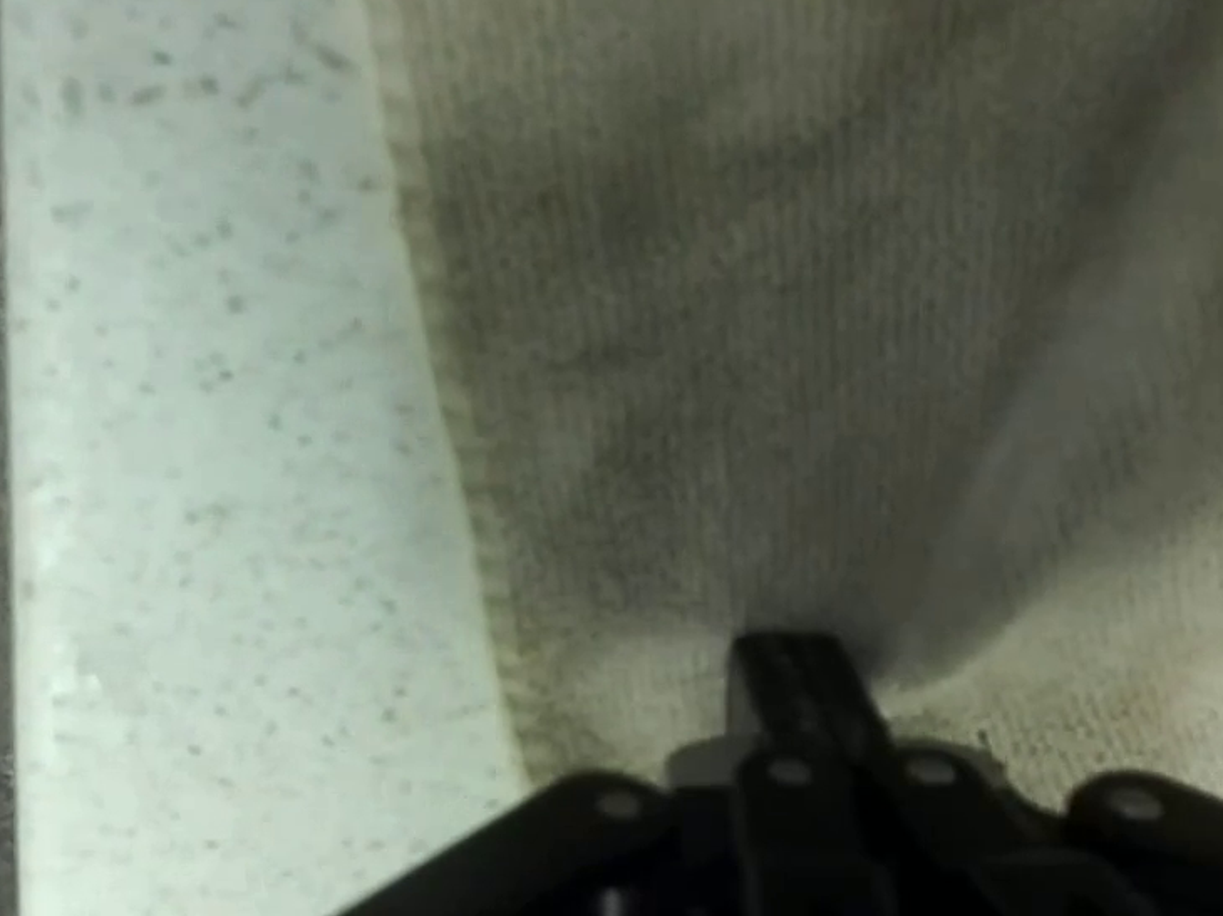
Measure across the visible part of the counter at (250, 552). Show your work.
Real size ≈ 5.1 cm
Edge pixels: (16, 558), (466, 548)
Size in the image = sqrt((466 - 16)^2 + (558 - 548)^2) = 450 px
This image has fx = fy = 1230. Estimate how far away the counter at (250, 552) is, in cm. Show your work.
Depth = focal length * real size / size in the image = 1230 * 5.1 / 450 = 13.9 cm
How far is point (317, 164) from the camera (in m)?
0.124
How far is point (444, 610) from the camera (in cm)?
15.3
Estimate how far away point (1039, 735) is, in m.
0.173
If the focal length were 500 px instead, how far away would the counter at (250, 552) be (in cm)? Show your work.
Depth = focal length * real size / size in the image = 500 * 5.1 / 450 = 5.7 cm
